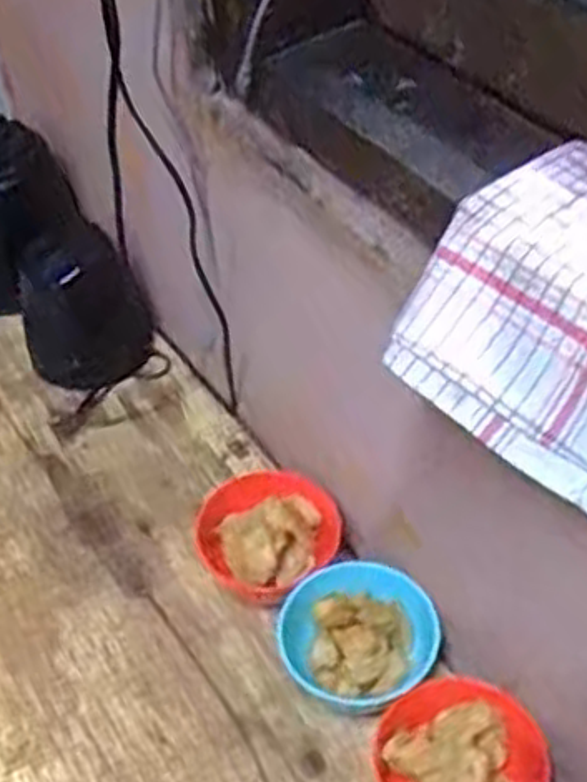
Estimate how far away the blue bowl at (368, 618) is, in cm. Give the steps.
Endpoints: (275, 637), (443, 637)
Real span ≈ 12.2 cm
Span in pixels = 443 - 275 = 168 px
Focal length ≈ 1040 px
Distance = focal length × real span / span in pixels = 1040 × 12.2 / 168 = 75.5 cm
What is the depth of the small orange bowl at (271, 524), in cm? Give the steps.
Endpoints: (210, 575), (322, 488)
Real span ≈ 11.2 cm
Span in pixels = √((322 - 210)² + (575 - 488)²) = 142 px
Distance = focal length × real span / span in pixels = 1040 × 11.2 / 142 = 82.0 cm
